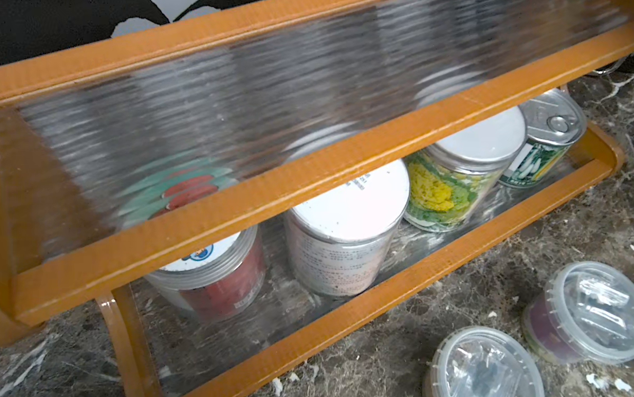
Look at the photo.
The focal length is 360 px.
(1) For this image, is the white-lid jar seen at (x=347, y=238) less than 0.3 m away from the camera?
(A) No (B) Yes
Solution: B
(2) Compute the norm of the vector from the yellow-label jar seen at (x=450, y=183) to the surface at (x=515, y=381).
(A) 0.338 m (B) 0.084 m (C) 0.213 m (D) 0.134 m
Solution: D
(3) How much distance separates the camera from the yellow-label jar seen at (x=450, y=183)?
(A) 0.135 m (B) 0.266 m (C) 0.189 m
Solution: B
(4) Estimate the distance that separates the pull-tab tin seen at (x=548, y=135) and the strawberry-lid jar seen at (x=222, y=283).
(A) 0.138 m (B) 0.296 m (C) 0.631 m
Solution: B
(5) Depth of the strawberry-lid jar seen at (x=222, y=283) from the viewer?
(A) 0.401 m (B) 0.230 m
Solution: B
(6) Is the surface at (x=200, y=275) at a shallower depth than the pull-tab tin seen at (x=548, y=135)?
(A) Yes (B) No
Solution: A
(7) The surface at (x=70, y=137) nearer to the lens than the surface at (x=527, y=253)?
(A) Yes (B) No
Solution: A
